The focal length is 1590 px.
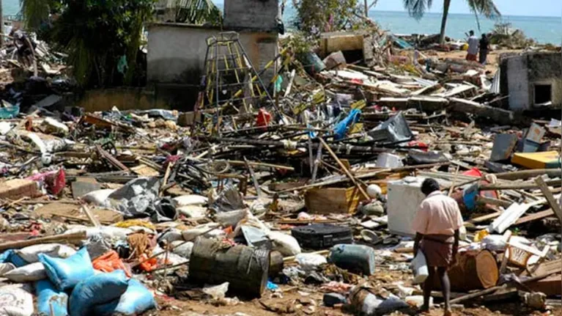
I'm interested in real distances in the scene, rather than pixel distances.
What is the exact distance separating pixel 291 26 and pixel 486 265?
1603 inches

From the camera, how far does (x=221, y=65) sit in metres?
35.2

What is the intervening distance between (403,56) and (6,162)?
3134 cm

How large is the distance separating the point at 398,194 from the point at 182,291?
4393 millimetres

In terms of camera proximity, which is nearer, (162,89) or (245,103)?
(245,103)

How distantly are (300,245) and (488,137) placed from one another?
1540cm

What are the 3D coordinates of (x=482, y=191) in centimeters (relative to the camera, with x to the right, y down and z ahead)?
(247, 41, 1952)

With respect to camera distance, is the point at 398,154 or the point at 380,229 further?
the point at 398,154

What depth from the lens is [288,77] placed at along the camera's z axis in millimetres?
38048

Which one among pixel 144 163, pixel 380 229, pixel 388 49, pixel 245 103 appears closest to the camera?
pixel 380 229

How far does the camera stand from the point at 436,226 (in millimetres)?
12781

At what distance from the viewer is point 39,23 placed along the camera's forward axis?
40131 millimetres

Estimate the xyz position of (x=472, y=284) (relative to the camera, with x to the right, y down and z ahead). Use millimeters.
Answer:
(1704, 1125, 14139)

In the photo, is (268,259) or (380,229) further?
(380,229)

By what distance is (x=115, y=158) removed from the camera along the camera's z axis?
25652 millimetres

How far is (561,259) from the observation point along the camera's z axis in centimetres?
1451

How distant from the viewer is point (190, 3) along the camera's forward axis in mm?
39950

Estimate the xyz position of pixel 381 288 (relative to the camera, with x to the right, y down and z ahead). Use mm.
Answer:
(924, 1201, 14668)

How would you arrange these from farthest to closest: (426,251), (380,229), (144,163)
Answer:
(144,163)
(380,229)
(426,251)

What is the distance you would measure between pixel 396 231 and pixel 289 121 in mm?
10980

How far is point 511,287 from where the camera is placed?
1406 centimetres

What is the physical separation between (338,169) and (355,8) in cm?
3102

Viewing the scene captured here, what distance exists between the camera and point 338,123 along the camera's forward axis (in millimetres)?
27735
